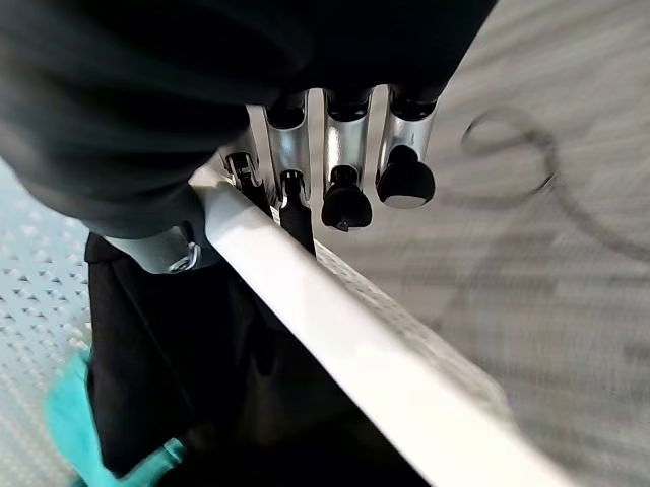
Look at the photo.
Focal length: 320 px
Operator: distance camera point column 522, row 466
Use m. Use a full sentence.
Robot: The estimated depth of point column 522, row 466 from the camera is 0.112 metres.
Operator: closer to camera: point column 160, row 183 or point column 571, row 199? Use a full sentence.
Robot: Between point column 160, row 183 and point column 571, row 199, the one more in the foreground is point column 160, row 183.
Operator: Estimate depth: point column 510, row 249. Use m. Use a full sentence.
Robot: Along the camera's viewing axis, point column 510, row 249 is 0.697 metres out.
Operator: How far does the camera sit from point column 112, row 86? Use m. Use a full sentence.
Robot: The distance from the camera to point column 112, row 86 is 0.064 metres.
